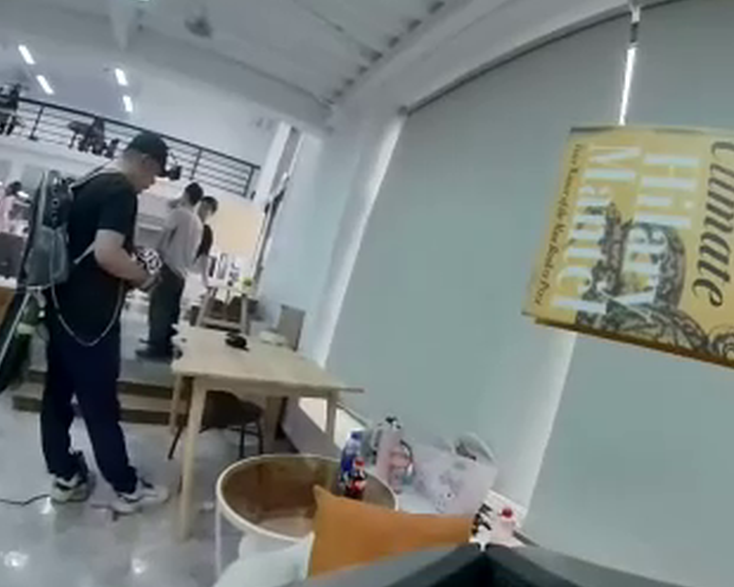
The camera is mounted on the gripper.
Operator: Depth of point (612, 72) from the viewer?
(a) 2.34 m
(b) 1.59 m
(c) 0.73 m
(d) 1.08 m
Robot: d
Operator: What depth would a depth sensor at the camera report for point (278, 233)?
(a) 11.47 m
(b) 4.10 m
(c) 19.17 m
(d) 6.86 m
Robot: b
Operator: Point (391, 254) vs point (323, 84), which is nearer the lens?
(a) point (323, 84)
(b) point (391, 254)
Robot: b
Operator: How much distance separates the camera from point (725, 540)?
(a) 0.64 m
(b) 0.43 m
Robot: b
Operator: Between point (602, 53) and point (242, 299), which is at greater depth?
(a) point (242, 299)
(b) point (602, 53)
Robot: a
